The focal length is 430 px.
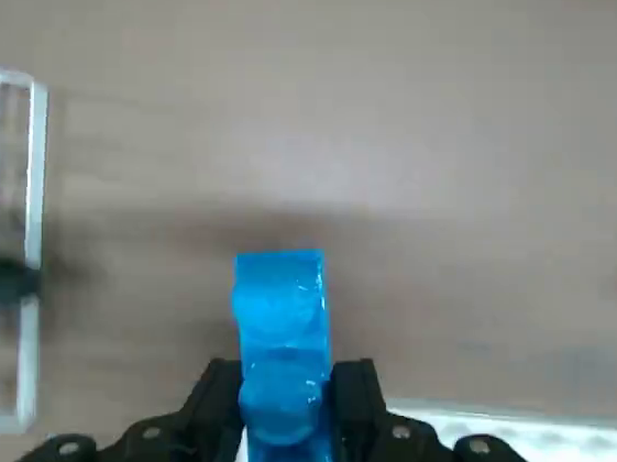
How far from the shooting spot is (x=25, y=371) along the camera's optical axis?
28.6cm

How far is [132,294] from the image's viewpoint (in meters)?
0.286

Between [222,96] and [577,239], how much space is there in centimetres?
25.5

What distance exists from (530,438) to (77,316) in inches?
12.12

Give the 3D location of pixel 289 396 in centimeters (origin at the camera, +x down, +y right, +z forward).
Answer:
(4.5, -0.5, 11.3)

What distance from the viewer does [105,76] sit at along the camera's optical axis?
0.909 ft

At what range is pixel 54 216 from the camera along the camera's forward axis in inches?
11.14

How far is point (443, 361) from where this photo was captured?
28.7cm

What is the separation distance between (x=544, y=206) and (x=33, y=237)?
0.338 meters

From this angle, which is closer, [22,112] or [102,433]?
[22,112]

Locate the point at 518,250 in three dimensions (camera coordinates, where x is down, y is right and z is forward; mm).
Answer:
(13, 142, 282)

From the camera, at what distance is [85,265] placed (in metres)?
0.285

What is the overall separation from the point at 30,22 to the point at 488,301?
1.143 ft

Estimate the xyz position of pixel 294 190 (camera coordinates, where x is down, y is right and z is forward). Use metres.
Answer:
(-0.026, -0.009, 0.281)

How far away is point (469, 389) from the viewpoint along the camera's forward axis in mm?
288

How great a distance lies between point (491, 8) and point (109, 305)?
31.7 centimetres

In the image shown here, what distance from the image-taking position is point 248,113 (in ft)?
0.911

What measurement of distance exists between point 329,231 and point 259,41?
0.130m

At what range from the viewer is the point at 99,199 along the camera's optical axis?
28.2 centimetres
